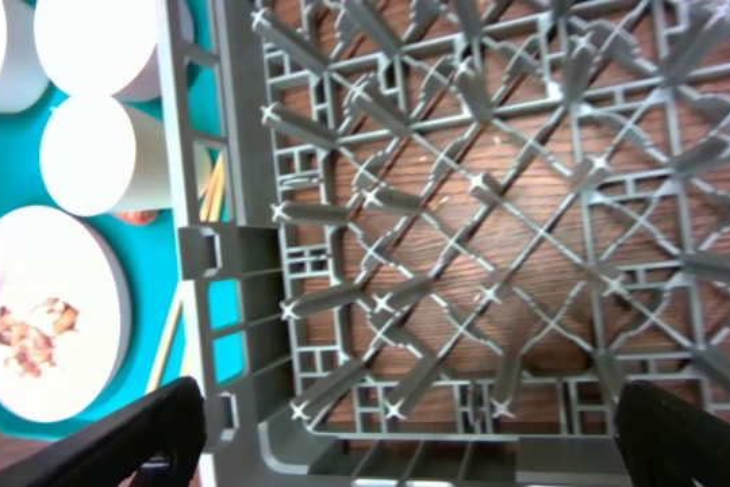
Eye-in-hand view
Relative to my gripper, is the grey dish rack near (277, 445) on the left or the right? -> Should be left.
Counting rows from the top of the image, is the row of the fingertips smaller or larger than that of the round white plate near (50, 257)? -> The row number is larger for the fingertips.
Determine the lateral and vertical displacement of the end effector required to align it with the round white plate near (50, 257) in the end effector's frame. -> Shift 32.4 cm to the left and 10.3 cm down.
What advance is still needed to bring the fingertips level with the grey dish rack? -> Estimated 13.5 cm.
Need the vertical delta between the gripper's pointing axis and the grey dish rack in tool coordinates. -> 17.2 cm down in the wrist view.
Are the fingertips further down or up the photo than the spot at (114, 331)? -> In the photo, the fingertips appear further down.
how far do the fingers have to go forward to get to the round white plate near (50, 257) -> I'd say 27.3 cm.
